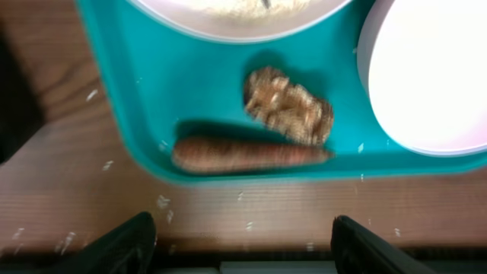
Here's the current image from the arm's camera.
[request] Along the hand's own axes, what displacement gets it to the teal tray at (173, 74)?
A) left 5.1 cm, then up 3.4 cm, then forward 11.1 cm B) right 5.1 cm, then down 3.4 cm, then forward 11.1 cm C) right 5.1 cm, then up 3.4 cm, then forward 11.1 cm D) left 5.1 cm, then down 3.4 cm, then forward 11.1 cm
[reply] A) left 5.1 cm, then up 3.4 cm, then forward 11.1 cm
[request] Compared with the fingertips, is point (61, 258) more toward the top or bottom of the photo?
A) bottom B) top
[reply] A) bottom
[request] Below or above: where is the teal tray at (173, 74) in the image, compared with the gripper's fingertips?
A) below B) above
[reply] B) above
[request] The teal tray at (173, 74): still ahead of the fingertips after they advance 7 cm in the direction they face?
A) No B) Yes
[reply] B) Yes
